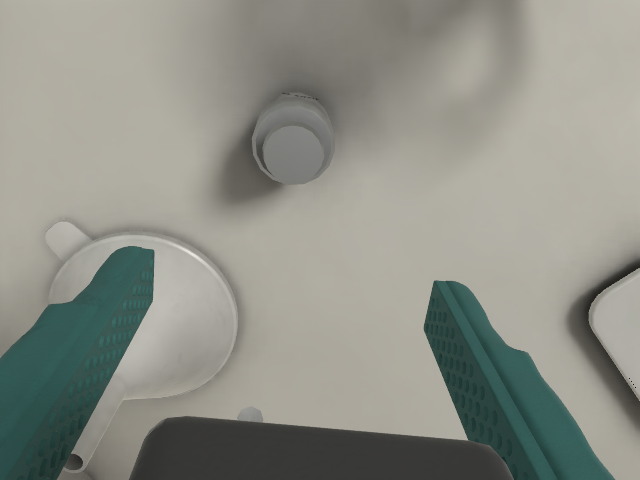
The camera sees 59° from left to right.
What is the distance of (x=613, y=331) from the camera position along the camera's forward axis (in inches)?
13.81

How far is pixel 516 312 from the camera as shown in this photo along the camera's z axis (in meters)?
0.364

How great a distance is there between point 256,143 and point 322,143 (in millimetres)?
35

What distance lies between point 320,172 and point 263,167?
0.093 ft

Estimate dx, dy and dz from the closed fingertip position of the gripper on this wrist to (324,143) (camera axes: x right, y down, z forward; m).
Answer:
(0.010, -0.062, 0.108)

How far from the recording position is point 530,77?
31.1 centimetres

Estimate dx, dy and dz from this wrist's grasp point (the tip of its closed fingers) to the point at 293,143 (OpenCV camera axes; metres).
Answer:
(-0.004, -0.058, 0.087)

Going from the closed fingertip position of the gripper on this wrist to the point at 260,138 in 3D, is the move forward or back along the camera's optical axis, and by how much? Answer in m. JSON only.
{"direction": "forward", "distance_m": 0.106}

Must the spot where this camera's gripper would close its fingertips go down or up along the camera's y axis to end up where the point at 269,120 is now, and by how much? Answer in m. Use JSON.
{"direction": "up", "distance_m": 0.072}

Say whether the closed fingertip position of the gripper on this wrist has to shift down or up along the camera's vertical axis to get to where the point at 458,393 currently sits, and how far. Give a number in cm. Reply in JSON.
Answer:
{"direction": "down", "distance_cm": 2.2}

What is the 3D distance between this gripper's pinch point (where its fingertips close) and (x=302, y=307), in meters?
0.191

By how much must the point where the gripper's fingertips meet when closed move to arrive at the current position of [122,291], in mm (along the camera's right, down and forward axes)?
(-39, -3, -33)

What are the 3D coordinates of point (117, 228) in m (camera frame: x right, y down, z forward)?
(-0.119, -0.007, 0.334)

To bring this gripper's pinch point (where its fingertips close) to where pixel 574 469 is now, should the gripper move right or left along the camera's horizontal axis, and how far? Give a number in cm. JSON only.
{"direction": "right", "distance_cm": 5.1}

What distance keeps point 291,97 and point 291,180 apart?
5.3 centimetres

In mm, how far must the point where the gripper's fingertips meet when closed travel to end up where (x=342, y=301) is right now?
192

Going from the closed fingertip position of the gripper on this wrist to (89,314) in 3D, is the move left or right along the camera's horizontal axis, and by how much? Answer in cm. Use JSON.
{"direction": "left", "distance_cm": 4.2}

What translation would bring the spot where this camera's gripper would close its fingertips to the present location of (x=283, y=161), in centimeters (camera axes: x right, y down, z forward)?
(-0.9, -5.0, 9.0)

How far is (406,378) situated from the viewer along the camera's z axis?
1.245 feet

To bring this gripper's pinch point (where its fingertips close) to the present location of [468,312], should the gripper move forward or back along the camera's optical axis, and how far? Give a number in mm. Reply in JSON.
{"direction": "back", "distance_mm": 19}
